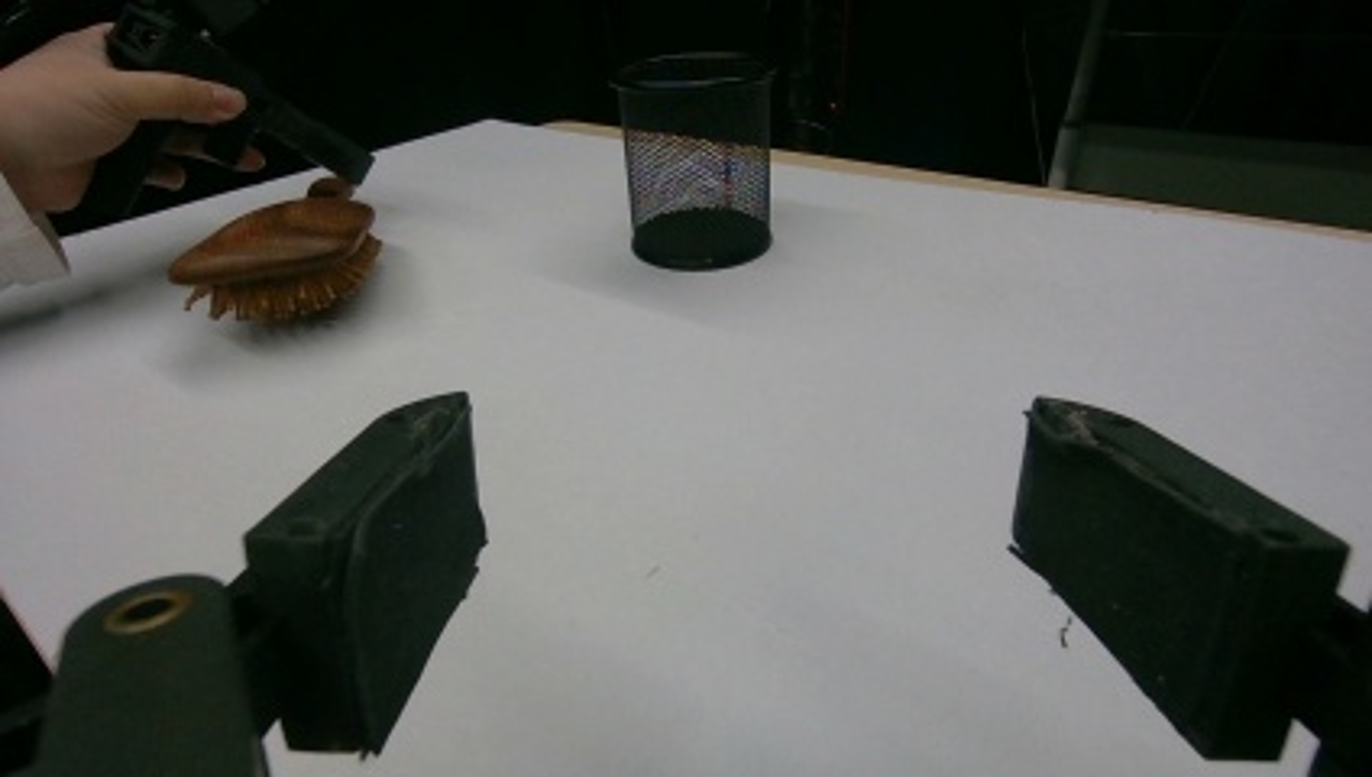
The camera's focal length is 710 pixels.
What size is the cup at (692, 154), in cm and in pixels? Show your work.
Real size ≈ 12.4 cm
Endpoints: (692, 53), (692, 267)
Size in the image = 267 - 53 = 214 px
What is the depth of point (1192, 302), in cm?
32.9
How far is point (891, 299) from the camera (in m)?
0.348
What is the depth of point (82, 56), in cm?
36.5
